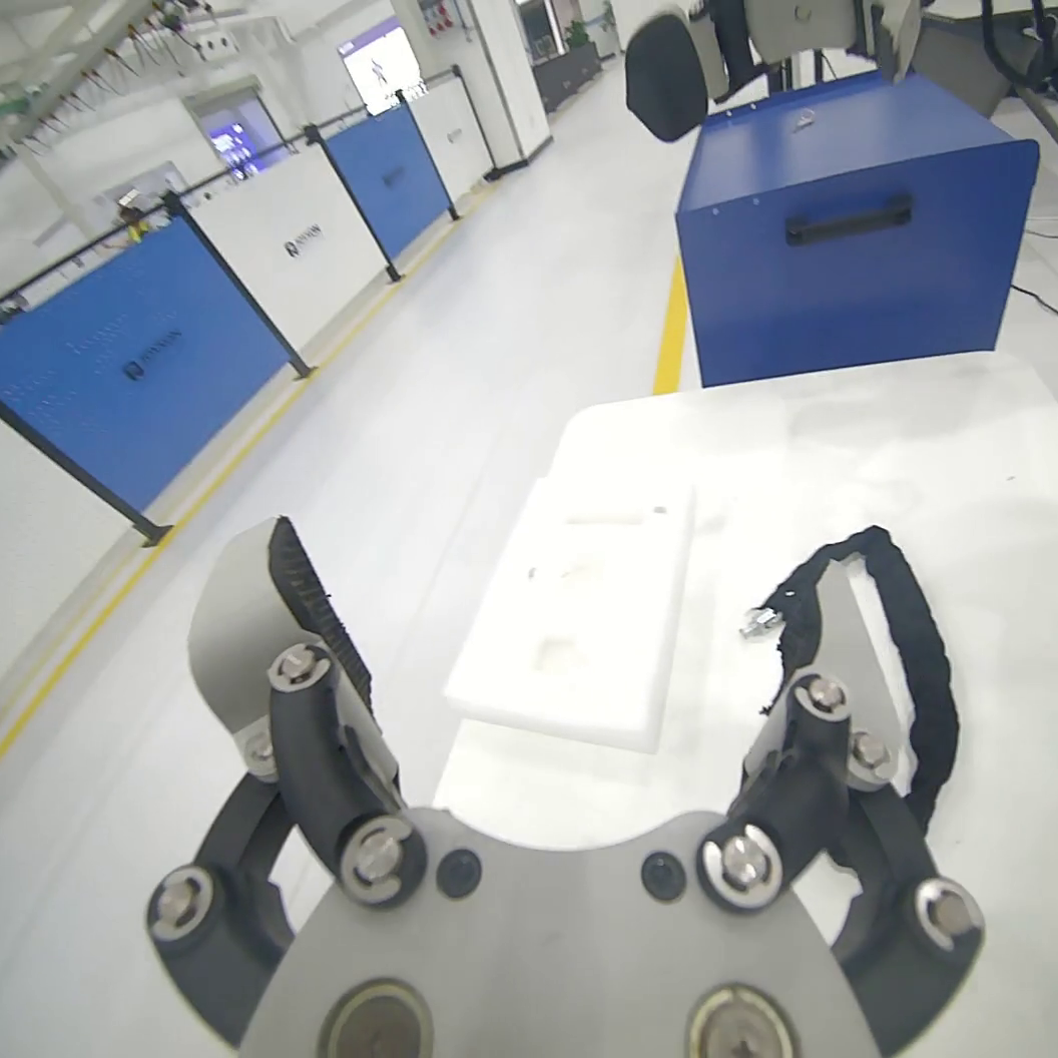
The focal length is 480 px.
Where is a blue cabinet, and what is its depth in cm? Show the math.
Location: (853, 231)
Opposite edges: (680, 244), (1027, 197)
Size in pixels = √((1027 − 680)² + (244 − 197)²) = 350 px
True size ≈ 40.3 cm
Depth = focal length × true size ÷ size in pixels = 480 × 40.3 ÷ 350 = 55.3 cm
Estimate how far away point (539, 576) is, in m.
0.523
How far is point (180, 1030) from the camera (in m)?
0.841
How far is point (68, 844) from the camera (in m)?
1.237
